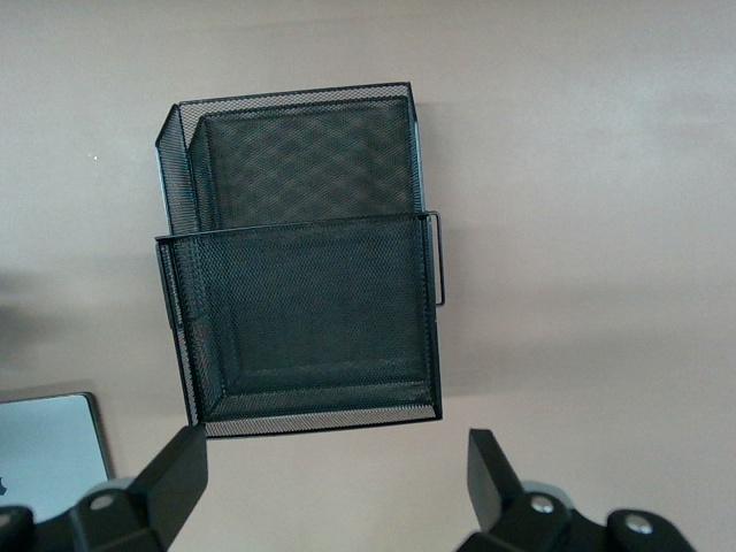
[request] How far is the laptop seen at x=51, y=447 from me, looking through this camera?
[reply] Roughly 589 mm
[request] What's the range from the camera to the spot at pixel x=160, y=339?
[reply] Roughly 571 mm
[request] Is the spot at pixel x=648, y=434 or the spot at pixel x=184, y=309 the nearer one?
[reply] The spot at pixel x=184, y=309
[request] Is the spot at pixel x=292, y=108 out past 400 mm from the camera? Reply YES or NO.
[reply] YES
[request] Quick one: depth of the spot at pixel x=573, y=442?
[reply] Roughly 592 mm
